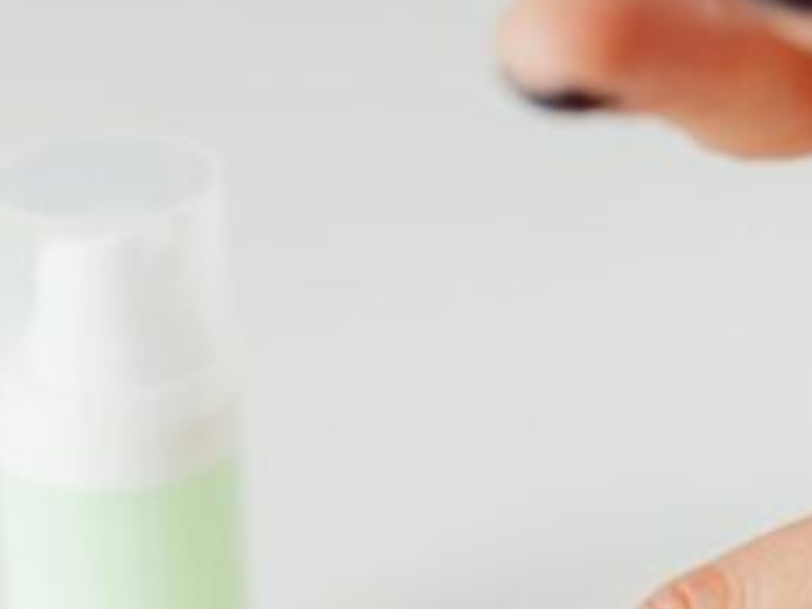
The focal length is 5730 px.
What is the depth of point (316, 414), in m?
0.81
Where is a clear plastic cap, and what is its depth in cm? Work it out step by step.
Location: (110, 309)
Endpoints: (103, 134), (117, 481)
Span in the image = √((117 − 103)² + (481 − 134)²) = 347 px
Physical span ≈ 4.2 cm
Distance = focal length × physical span ÷ span in the image = 5730 × 4.2 ÷ 347 = 69.4 cm
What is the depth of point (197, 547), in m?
0.70
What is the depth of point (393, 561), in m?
0.77
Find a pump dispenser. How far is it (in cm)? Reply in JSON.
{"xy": [120, 474], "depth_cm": 69.6}
